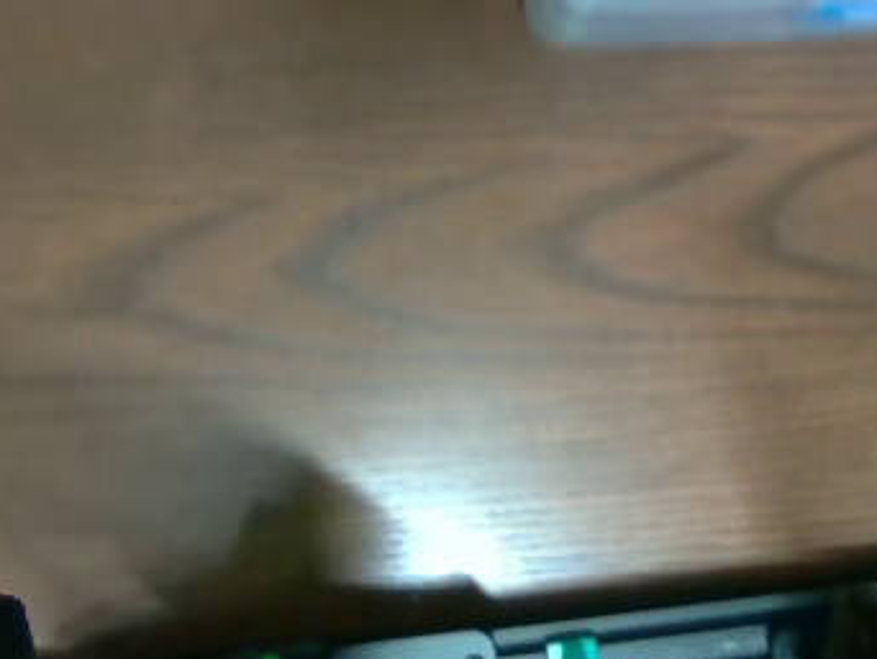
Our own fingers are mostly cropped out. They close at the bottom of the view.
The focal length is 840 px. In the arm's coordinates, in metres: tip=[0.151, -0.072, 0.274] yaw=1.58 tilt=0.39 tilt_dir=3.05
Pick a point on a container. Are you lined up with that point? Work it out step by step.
Container: pixel (593, 8)
Going straight down, the gripper lands at: (375, 371)
Offset right in the picture ~ 0.086 m
Offset up in the picture ~ 0.153 m
Picture right, in the arm's axes = (cos(yaw), sin(yaw)) = (cos(1.58), sin(1.58)) = (-0.009, 1.000)
Picture up, in the arm's axes = (-sin(yaw), cos(yaw)) = (-1.000, -0.009)
Move = offset right * picture right + offset up * picture up = 0.086 * (-0.009, 1.000) + 0.153 * (-1.000, -0.009) = (-0.154, 0.085) m
Target = tip + move = (0.151, -0.072) + (-0.154, 0.085) = (-0.003, 0.013) m
Length of the move = sqrt((-0.154)**2 + 0.085**2) = 0.176 m
Lined up (within 0.02 m)? 0.176 >= 0.02, so no
